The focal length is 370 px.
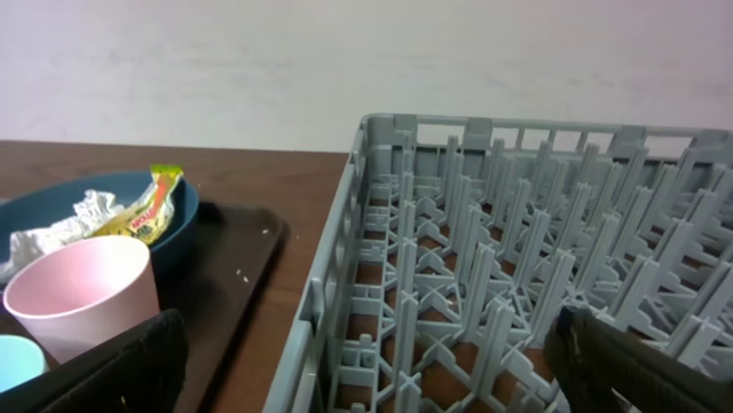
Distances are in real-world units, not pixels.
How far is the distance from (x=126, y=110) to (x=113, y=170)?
0.118 metres

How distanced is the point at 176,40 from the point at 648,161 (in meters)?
0.660

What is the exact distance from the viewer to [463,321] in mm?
285

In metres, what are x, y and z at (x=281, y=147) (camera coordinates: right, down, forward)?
(-0.134, -0.094, 0.609)

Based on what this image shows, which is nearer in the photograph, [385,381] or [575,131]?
[385,381]

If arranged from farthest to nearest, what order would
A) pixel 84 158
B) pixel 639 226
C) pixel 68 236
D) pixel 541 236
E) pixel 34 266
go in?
pixel 84 158, pixel 639 226, pixel 68 236, pixel 541 236, pixel 34 266

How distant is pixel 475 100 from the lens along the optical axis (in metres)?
0.544

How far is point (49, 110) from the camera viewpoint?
0.610 meters

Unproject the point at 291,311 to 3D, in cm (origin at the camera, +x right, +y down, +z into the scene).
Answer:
(-6.1, 9.1, 31.7)

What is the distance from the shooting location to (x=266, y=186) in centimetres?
50.4

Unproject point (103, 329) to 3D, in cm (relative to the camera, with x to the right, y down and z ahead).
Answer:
(-15.4, 7.4, 21.8)

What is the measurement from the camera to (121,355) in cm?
7.1

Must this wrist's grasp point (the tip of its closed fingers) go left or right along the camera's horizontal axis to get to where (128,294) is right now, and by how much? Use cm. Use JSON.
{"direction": "left", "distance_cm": 14.1}

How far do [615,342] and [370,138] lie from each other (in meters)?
0.410

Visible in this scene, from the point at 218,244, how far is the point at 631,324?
38.4cm

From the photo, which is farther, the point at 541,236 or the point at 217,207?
the point at 217,207

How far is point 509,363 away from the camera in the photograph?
261 millimetres

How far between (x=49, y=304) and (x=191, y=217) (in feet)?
0.432

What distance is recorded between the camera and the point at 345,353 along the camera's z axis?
10.53 inches

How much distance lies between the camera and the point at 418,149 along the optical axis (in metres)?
0.483

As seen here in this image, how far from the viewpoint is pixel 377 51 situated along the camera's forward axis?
0.522 m

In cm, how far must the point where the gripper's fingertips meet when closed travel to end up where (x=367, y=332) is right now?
21.4

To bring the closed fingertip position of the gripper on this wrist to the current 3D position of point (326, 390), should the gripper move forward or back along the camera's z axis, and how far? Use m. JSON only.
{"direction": "forward", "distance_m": 0.143}

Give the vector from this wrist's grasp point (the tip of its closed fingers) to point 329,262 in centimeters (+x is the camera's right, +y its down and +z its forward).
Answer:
(-2.0, 0.0, 13.2)

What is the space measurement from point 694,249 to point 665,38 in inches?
11.56

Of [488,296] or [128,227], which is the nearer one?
[488,296]

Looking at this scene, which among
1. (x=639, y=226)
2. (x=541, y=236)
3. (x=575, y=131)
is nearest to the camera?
(x=541, y=236)
